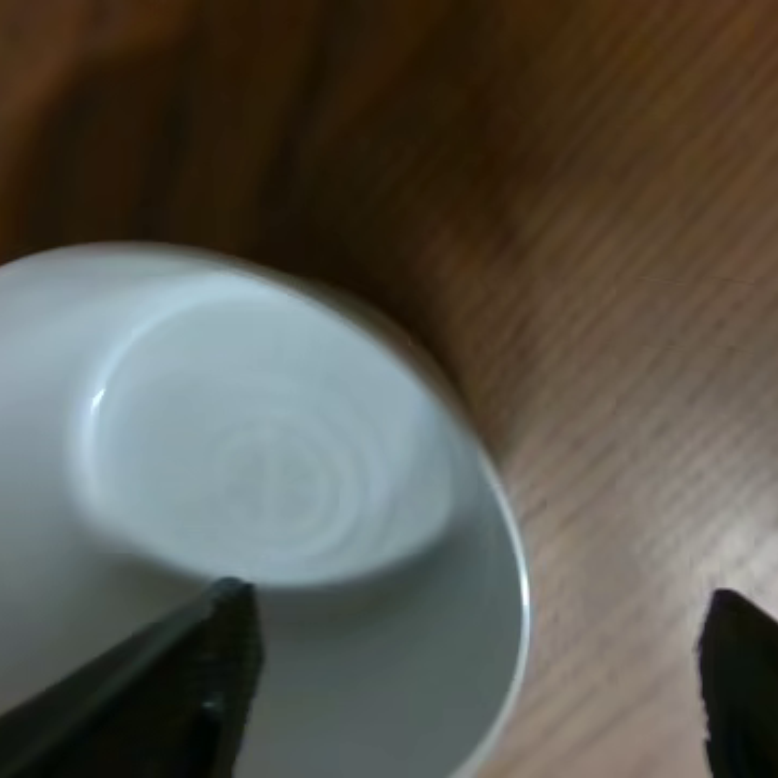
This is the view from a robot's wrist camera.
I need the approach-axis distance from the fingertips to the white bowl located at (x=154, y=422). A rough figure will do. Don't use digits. three inches
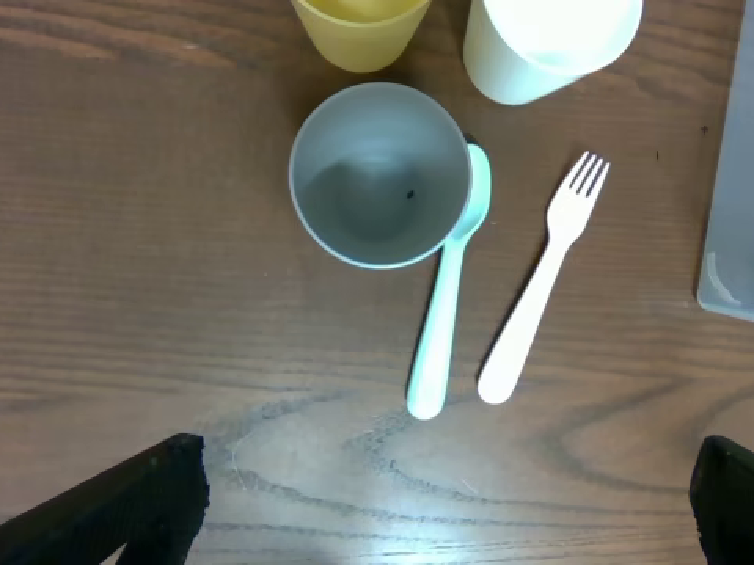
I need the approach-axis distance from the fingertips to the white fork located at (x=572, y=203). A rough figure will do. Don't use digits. nine inches
